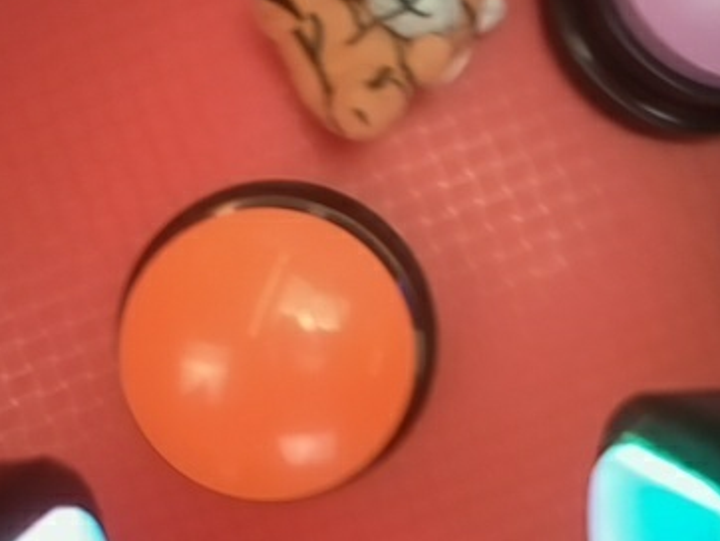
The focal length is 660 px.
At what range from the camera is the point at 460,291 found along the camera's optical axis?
0.19m

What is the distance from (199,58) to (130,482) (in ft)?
0.41

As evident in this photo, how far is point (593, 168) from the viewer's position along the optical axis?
192 millimetres

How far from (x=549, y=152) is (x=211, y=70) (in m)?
0.10

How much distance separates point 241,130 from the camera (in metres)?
0.19

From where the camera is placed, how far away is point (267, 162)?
19.0 centimetres

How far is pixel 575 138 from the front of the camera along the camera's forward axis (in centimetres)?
19.2

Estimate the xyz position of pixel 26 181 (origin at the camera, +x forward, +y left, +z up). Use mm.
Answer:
(189, 98, 26)

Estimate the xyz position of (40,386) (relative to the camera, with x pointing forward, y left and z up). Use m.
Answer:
(0.190, 0.094, -0.034)

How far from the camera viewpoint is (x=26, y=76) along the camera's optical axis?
188 mm

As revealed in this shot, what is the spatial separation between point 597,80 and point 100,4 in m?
0.14

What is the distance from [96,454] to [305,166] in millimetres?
105

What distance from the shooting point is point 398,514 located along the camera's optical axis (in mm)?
195

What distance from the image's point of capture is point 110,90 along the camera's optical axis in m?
0.19

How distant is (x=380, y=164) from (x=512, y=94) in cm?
4.4

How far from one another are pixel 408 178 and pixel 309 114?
0.03 metres

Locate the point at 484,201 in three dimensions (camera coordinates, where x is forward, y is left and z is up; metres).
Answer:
(0.192, -0.036, 0.020)

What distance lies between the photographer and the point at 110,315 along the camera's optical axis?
0.626ft
